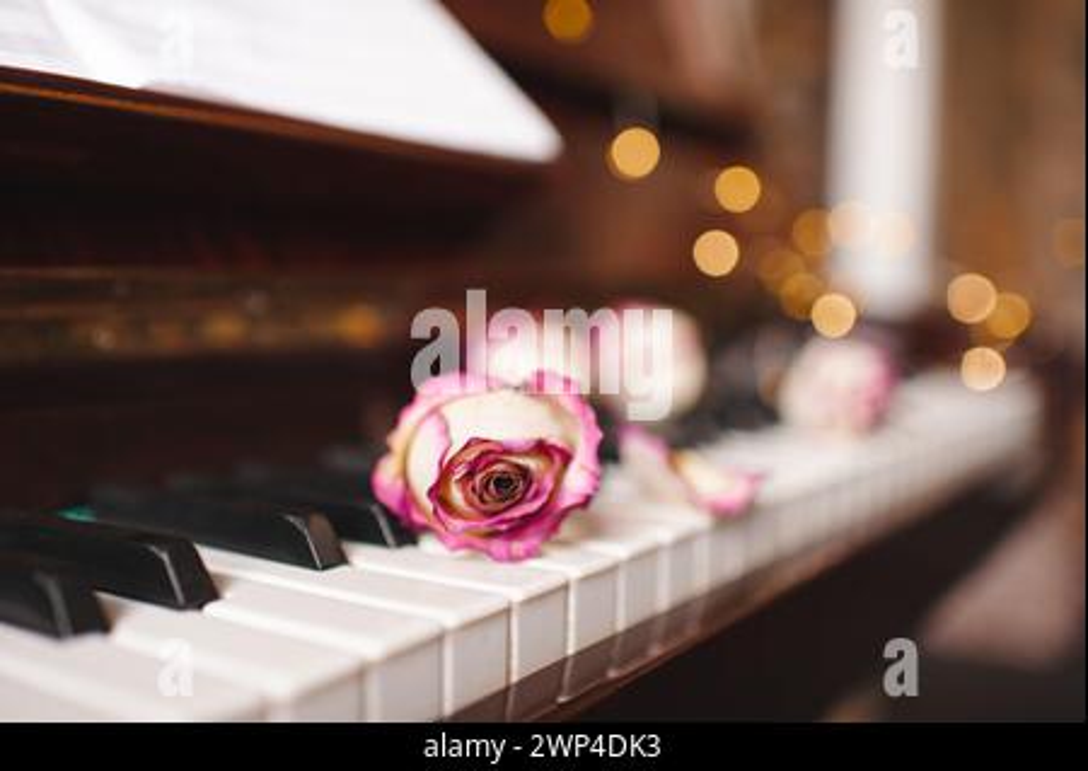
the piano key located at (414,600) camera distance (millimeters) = 325
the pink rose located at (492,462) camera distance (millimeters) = 349
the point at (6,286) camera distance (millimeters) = 376
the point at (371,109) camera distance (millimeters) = 444
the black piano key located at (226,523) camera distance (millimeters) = 363
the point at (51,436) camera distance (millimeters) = 388
